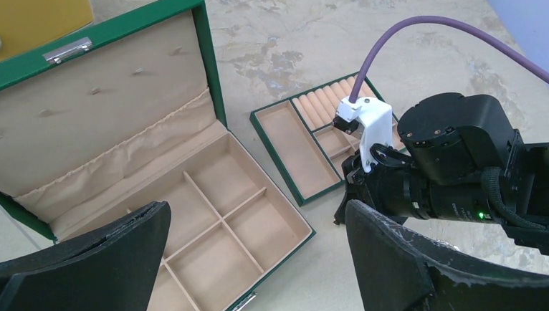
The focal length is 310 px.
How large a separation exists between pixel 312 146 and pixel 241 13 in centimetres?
29.2

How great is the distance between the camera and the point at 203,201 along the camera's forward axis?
0.404 m

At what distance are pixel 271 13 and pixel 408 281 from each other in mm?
583

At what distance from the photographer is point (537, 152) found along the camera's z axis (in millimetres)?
236

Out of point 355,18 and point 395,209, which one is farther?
point 355,18

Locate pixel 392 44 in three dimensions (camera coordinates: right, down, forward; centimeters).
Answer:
(23.1, -21.7, 60.1)

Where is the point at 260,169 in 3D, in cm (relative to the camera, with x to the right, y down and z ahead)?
(-1.7, 1.7, 37.9)

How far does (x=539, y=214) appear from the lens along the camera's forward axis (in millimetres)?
217

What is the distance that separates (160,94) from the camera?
0.313 metres

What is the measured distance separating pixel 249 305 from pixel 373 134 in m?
0.249

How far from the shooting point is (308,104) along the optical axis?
483 millimetres

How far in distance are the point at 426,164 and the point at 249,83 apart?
12.97 inches

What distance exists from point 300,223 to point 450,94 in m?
0.215

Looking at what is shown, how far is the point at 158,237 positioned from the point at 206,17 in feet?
0.703

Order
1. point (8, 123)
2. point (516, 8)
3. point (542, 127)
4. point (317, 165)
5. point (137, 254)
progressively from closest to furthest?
1. point (137, 254)
2. point (8, 123)
3. point (317, 165)
4. point (542, 127)
5. point (516, 8)

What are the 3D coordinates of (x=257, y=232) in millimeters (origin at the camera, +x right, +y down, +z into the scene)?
(-22, 101, 404)

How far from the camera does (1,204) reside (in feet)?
0.840

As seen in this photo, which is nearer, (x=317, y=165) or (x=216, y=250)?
(x=216, y=250)

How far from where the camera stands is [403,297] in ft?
0.277

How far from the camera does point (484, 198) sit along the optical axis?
24.6 centimetres

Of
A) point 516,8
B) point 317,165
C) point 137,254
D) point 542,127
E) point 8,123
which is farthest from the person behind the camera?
point 516,8

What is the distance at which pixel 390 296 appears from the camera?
0.094 metres
